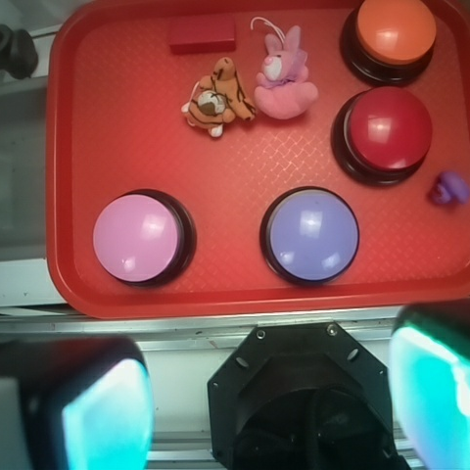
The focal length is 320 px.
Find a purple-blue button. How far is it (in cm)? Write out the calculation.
Position in the image: (310, 232)
Endpoints: (311, 187), (311, 284)
Apparent size = 284 - 187 = 97 px
Real size ≈ 7.8 cm
Distance = focal length · real size / apparent size = 320 · 7.8 / 97 = 25.7 cm
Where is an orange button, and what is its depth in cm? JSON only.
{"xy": [394, 31], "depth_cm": 26.8}
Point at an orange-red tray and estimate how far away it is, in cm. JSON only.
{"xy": [240, 158], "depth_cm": 29.4}
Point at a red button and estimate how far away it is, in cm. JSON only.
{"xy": [386, 126], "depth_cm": 26.0}
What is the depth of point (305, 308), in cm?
28.4
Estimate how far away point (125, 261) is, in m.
0.247
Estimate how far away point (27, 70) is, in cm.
28.8
